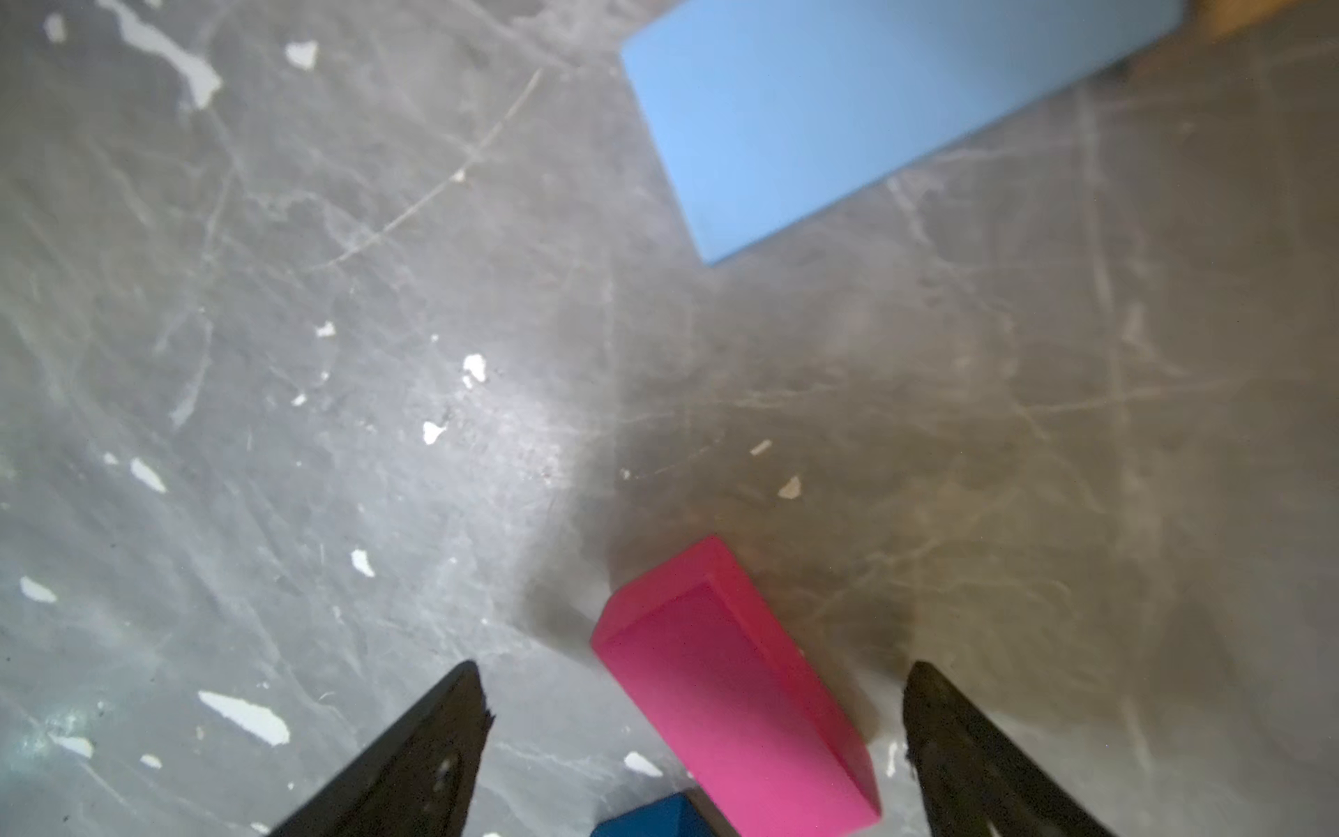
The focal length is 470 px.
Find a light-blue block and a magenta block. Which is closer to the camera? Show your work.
Light-blue block: pixel (797, 97), depth ≈ 6.2 cm
Magenta block: pixel (690, 640), depth ≈ 8.7 cm
Depths: 6.2 < 8.7
Closer: light-blue block
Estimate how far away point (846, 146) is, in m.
0.063
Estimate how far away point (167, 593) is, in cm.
12.1
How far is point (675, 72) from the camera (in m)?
0.063
